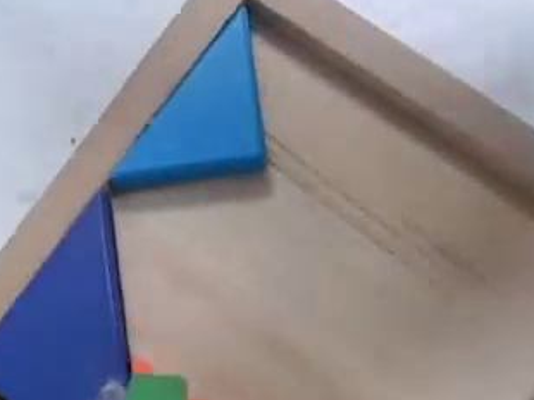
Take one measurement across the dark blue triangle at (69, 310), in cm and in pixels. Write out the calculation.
Real size: about 2.8 cm
Opposite edges: (30, 281), (129, 355)
Size in the image = sqrt((129 - 30)^2 + (355 - 281)^2) = 124 px
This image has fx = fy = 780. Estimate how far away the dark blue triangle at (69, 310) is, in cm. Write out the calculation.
Depth = focal length * real size / size in the image = 780 * 2.8 / 124 = 17.6 cm
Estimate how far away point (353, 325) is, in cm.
17.2
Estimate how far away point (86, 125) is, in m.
0.189
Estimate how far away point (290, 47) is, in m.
0.180
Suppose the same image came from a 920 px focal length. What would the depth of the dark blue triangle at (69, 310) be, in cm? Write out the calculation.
Depth = focal length * real size / size in the image = 920 * 2.8 / 124 = 20.8 cm
